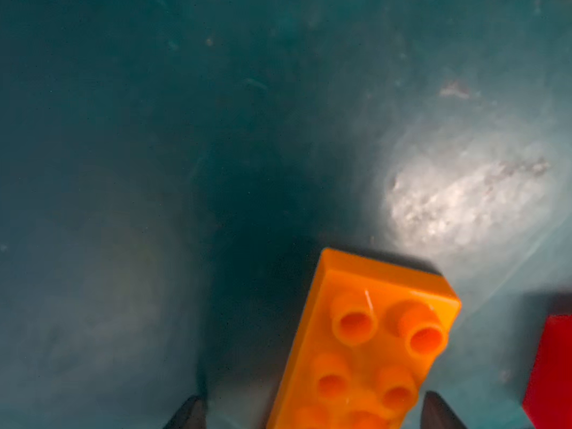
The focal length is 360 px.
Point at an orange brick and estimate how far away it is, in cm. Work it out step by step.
Location: (380, 310)
Opposite edges: (288, 361), (415, 402)
Span in pixels = √((415 − 288)² + (402 − 361)²) = 133 px
Physical span ≈ 3.0 cm
Depth = focal length × physical span / span in pixels = 360 × 3.0 / 133 = 8.1 cm
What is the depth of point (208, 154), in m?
0.074
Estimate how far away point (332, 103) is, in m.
0.072
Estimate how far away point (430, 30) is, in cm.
6.8
